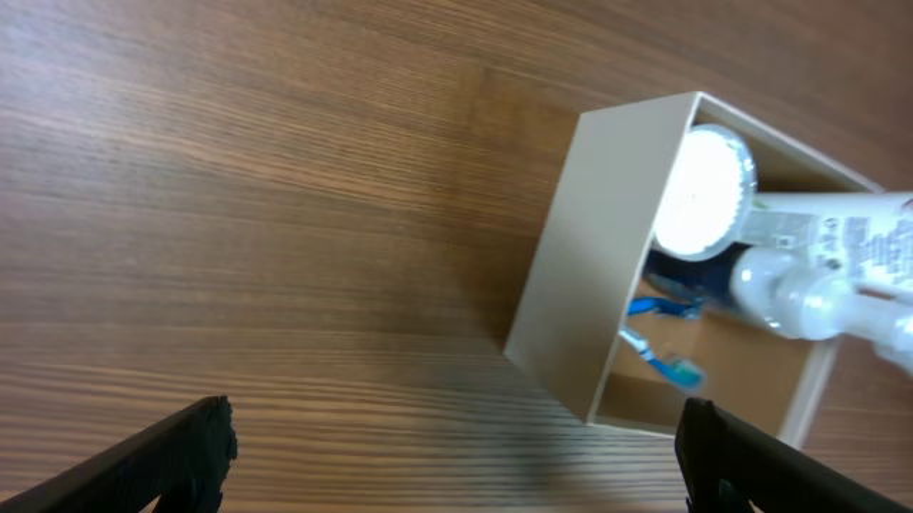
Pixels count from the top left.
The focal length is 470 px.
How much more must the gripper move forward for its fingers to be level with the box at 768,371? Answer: ~202 millimetres
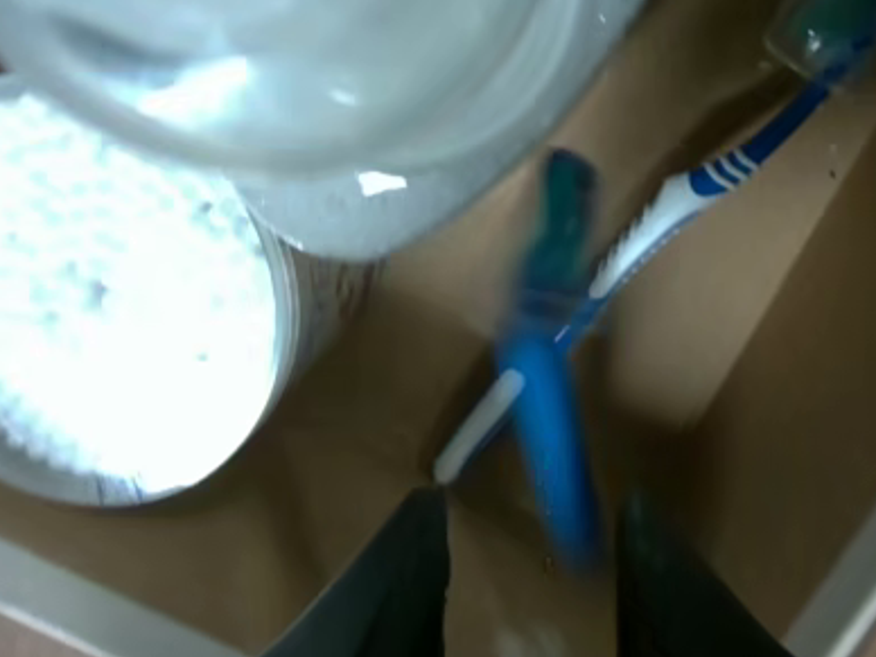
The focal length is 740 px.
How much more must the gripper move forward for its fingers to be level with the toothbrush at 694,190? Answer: ~102 millimetres
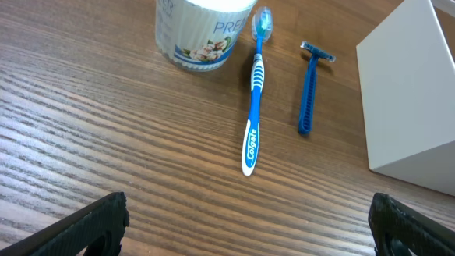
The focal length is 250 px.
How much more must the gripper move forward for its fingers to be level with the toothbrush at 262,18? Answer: ~223 millimetres
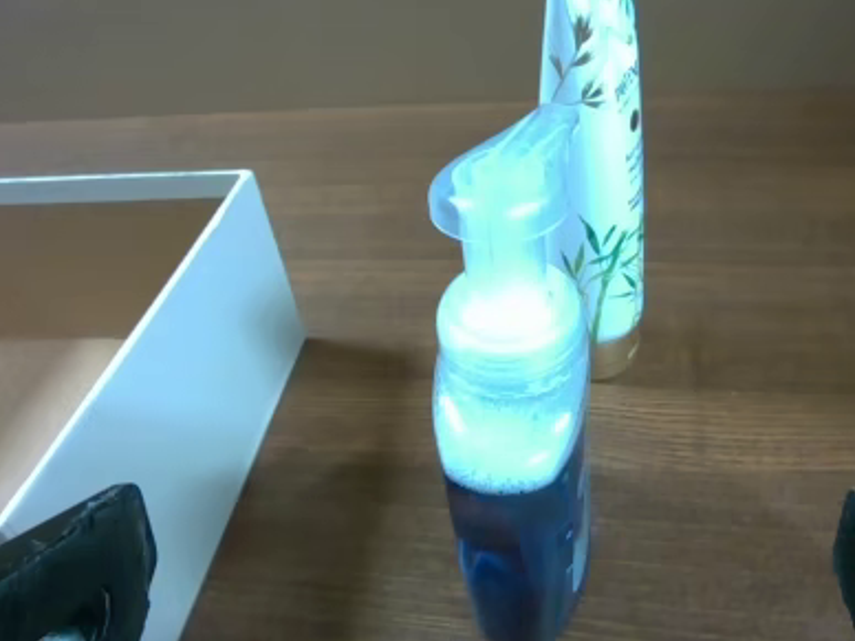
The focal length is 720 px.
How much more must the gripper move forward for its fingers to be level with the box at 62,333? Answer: ~268 millimetres
